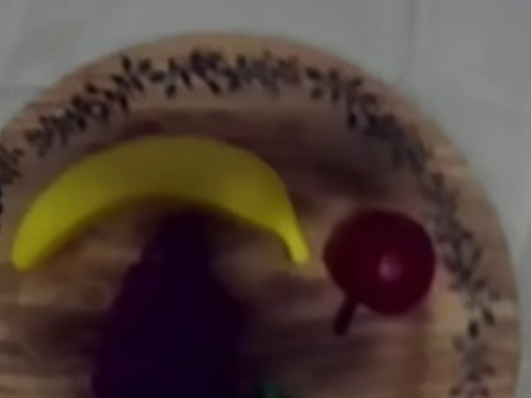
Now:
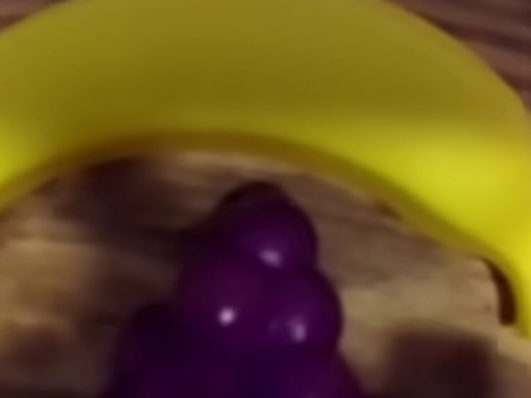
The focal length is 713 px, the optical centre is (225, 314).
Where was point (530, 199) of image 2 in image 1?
[272, 204]
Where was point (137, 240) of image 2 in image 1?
[132, 245]
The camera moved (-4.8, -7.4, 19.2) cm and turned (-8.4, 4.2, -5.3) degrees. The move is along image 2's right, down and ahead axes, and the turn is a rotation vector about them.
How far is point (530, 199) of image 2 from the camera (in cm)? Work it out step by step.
In image 1: (272, 204)
Lens distortion: too large to triangulate
Depth ≈ 11.3 cm
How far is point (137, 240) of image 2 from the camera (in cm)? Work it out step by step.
In image 1: (132, 245)
Lens distortion: small
With the camera's turn undone = (132, 245) rotated by (8.4, -4.2, 5.3) degrees = (87, 125)
Shift in y = 125 - 240 = -115 px
Pixels from centre = 125 - 314 = -189 px
Depth = (focal length × move down - pixels from centre × move ahead) / shift = (713 × (-7.4) - (-189) × 19.2) / (-115) = (-5276.2 - (-3628.8)) / (-115) = -1647.4 / (-115) = 14.3 cm
